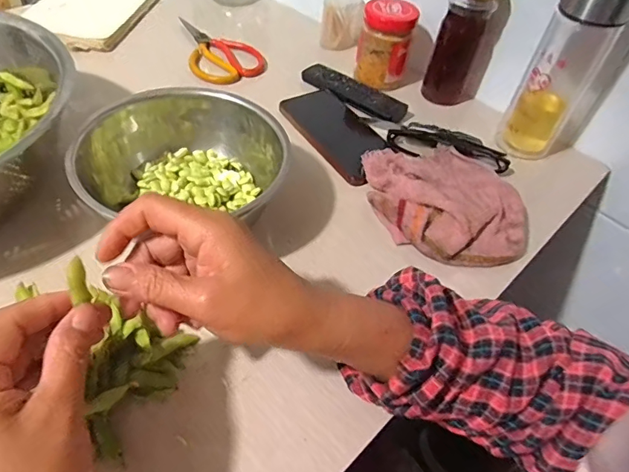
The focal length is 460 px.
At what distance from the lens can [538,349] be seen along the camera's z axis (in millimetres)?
335

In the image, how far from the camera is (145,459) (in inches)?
11.77

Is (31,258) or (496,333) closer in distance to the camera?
(496,333)

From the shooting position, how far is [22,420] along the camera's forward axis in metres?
0.19

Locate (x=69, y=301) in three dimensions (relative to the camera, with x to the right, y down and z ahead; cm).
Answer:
(-13.4, 3.6, 24.1)

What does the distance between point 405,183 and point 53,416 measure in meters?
0.37

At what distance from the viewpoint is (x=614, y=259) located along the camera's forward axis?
0.66 m

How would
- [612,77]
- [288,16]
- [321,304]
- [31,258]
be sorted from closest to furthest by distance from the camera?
1. [321,304]
2. [31,258]
3. [612,77]
4. [288,16]

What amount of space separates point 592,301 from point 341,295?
57.6cm

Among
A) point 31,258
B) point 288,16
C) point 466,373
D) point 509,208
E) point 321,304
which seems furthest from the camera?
point 288,16

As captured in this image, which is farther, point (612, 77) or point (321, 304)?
point (612, 77)

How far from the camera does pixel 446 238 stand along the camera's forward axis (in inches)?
17.34

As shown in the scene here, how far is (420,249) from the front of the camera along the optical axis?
0.45 m

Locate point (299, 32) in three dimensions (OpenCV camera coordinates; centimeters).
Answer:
(-2.8, -33.2, 76.7)

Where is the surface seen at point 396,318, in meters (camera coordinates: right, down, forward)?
(0.051, 0.053, 0.302)

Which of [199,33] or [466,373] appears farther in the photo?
[199,33]

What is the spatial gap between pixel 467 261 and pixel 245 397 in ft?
0.80

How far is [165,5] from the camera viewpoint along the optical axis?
29.98 inches

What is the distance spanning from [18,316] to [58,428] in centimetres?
6.0

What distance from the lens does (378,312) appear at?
30.2 cm

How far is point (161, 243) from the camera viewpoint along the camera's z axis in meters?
0.28

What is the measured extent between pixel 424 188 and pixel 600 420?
23.8 centimetres

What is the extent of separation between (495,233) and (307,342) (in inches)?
10.51
